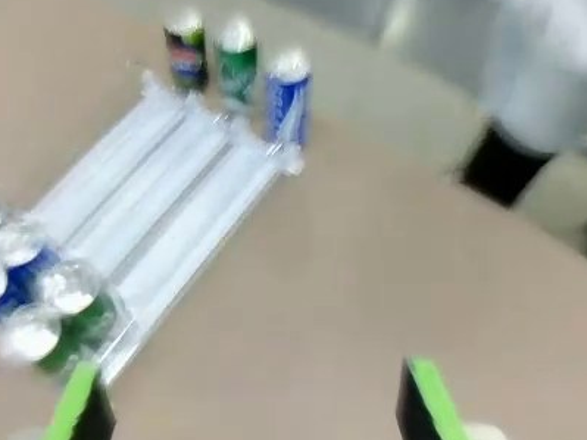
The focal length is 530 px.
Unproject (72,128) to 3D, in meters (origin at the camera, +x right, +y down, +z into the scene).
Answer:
(-0.299, -0.123, 0.679)

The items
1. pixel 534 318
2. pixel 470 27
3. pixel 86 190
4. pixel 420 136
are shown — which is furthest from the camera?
pixel 470 27

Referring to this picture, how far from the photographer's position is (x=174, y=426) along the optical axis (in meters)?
0.508

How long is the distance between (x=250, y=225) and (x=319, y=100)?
4.417 ft

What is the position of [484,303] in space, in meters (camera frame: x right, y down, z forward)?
(0.216, 0.095, 0.576)

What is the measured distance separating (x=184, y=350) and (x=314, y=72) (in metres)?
1.568

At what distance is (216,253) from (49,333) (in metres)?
0.230

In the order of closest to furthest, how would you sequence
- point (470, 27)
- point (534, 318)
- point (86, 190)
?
point (534, 318) < point (86, 190) < point (470, 27)

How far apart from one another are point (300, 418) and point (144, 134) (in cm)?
39.9

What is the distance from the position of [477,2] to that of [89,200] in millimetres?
2144

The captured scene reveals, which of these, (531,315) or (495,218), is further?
(495,218)

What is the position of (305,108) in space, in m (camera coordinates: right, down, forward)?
(0.014, -0.130, 0.615)

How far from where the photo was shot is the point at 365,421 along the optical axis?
0.514 m

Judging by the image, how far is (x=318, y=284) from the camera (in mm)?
585

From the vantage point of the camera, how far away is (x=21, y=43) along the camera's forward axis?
76.2 cm

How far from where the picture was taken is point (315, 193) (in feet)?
2.096

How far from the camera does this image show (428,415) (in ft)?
0.368

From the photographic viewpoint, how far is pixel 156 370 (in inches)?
21.06

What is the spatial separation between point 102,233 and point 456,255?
41.4 cm

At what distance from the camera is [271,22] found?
81.58 inches

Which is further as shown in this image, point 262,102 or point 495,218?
point 262,102

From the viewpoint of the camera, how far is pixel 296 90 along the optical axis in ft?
1.899

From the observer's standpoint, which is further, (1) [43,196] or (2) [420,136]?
(2) [420,136]
